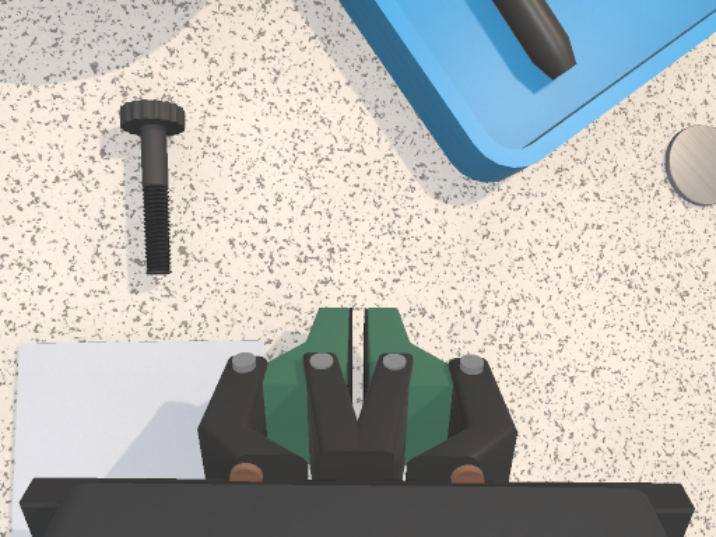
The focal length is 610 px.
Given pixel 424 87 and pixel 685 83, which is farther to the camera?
pixel 685 83

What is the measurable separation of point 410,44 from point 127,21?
0.228 feet

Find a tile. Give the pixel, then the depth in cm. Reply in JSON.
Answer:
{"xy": [113, 410], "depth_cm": 13.9}

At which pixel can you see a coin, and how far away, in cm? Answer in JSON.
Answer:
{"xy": [692, 164], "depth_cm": 17.7}

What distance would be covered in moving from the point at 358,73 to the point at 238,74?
0.102 feet

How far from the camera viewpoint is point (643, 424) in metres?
0.169

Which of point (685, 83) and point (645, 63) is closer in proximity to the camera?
point (645, 63)

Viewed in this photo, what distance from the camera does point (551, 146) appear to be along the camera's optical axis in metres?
0.152

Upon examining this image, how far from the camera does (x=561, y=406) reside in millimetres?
164

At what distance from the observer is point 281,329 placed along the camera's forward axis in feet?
0.494

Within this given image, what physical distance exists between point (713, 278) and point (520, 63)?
8.4 centimetres

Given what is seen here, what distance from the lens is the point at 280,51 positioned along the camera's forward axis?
15.7 cm

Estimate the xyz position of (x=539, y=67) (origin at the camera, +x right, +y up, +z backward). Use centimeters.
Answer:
(4.9, 5.4, -16.4)

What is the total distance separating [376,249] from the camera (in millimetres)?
158

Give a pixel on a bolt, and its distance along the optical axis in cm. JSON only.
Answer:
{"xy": [154, 171], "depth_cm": 13.8}

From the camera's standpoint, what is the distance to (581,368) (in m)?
0.166

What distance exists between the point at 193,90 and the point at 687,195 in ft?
0.458

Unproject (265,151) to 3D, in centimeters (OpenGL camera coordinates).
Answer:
(-2.3, 2.9, -15.4)

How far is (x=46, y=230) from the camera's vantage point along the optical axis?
14.2 centimetres
